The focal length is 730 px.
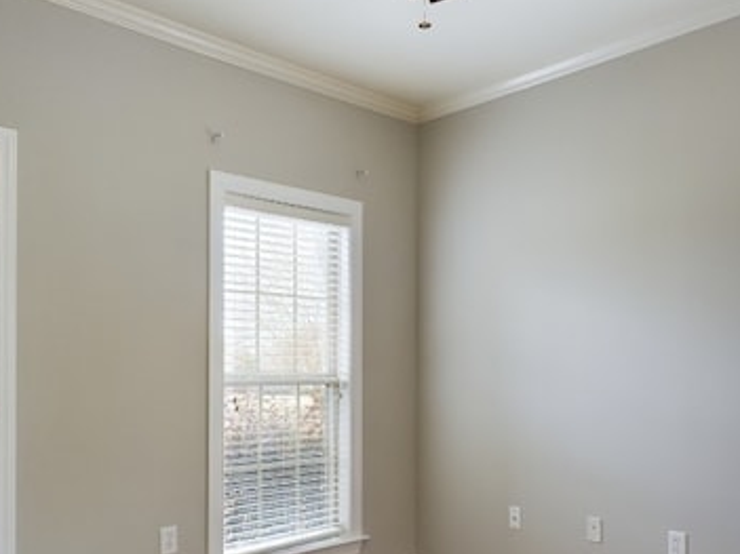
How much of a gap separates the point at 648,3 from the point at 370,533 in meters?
3.03

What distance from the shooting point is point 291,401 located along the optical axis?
385 centimetres

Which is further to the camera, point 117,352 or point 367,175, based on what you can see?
point 367,175

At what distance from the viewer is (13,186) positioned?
3.00 metres

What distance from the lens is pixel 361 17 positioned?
11.1ft

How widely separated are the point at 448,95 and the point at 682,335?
1.97m

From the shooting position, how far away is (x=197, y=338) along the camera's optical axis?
11.4 ft

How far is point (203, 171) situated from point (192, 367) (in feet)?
3.06

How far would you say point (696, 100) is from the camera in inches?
129

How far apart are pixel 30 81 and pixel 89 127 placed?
27cm

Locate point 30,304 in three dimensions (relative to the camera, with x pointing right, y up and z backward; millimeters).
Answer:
(-1354, -120, -2997)

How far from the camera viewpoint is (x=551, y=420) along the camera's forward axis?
3.68 metres

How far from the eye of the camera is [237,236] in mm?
3695

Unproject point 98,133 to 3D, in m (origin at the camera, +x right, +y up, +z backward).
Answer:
(-1.16, 0.60, -3.27)

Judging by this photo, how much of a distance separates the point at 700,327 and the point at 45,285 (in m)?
2.78

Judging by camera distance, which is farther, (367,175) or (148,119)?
(367,175)

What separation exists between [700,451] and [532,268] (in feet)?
4.20

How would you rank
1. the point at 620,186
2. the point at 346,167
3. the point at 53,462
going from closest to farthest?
1. the point at 53,462
2. the point at 620,186
3. the point at 346,167

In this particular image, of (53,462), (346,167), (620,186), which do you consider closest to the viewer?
(53,462)

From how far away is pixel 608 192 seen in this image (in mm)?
3583

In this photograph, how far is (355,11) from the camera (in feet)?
11.0

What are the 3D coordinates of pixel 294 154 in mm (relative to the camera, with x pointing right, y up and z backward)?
(-392, 628, -3947)
